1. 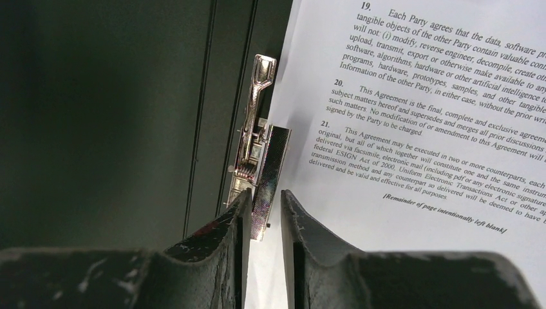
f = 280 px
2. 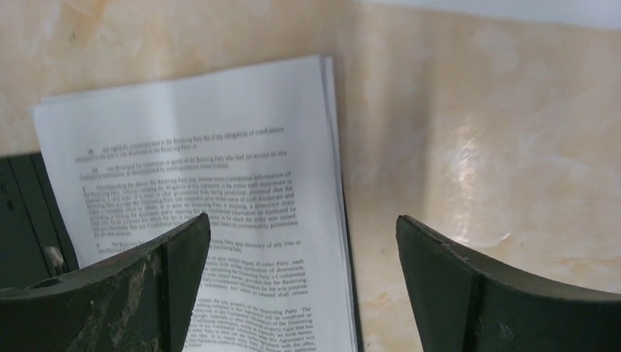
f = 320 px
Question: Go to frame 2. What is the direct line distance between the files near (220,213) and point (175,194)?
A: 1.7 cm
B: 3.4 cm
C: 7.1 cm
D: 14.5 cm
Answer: B

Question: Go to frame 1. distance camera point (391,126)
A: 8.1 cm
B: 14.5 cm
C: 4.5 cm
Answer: B

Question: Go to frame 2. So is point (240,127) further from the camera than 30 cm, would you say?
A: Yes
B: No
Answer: B

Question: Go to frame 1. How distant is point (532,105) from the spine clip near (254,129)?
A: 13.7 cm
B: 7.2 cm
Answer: A

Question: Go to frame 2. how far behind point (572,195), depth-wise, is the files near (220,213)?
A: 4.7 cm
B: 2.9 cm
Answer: A

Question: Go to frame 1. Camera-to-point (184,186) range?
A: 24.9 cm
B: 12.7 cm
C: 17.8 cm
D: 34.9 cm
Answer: C

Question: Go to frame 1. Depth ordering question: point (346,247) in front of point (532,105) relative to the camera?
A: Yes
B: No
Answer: A

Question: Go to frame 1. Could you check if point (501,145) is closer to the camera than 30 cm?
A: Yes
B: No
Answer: A

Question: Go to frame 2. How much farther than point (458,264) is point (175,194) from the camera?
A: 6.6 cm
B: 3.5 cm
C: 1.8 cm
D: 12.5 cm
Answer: D

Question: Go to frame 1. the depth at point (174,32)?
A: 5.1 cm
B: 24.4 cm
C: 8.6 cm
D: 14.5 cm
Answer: D

